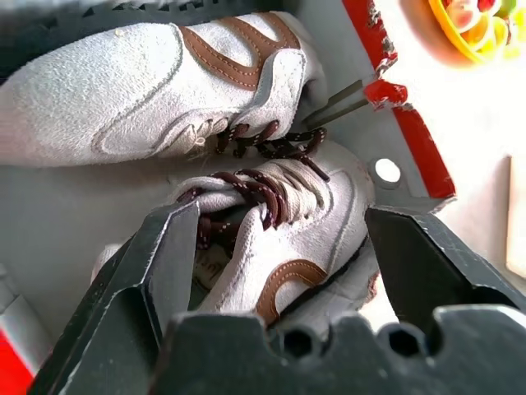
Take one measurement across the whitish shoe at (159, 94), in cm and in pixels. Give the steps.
Physical size: about 5.1 cm
Opposite edges: (152, 24), (166, 155)
Size in the image = sqrt((166 - 152)^2 + (155 - 24)^2) = 132 px
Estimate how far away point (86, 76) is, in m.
0.11
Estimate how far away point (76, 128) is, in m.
0.11
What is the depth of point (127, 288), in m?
0.06
